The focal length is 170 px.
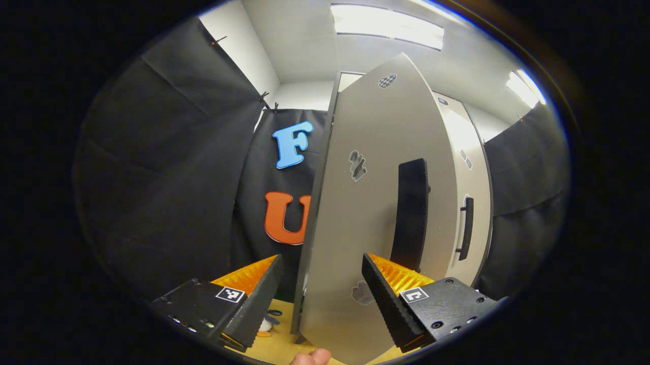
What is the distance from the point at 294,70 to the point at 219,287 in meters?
2.595

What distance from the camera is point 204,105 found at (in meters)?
0.525

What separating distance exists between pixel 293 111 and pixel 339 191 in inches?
43.50

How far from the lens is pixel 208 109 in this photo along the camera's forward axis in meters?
0.561

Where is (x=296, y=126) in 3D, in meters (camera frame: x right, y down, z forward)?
(-0.198, -0.463, 1.055)

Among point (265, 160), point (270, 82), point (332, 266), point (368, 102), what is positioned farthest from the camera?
point (270, 82)

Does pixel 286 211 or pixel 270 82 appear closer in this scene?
pixel 286 211

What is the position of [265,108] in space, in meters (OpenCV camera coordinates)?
(-0.497, -0.729, 1.155)

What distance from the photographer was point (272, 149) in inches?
40.74

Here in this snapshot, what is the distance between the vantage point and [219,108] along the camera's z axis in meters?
0.633

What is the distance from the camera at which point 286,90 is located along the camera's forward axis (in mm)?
1934

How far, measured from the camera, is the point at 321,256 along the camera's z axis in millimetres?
290

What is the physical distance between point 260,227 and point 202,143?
0.605 m

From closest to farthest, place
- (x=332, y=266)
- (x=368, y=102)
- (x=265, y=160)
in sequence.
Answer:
(x=332, y=266)
(x=368, y=102)
(x=265, y=160)

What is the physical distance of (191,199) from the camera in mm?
534

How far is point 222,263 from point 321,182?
31.06 inches

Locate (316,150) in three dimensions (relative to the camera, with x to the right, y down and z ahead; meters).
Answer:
(-0.054, -0.246, 0.993)

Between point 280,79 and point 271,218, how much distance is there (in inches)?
92.73

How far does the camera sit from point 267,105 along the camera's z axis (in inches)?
44.70

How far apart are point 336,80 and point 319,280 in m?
0.671

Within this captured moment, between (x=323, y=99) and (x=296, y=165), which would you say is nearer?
(x=296, y=165)

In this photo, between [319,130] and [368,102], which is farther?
[319,130]

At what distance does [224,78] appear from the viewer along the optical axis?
22.30 inches
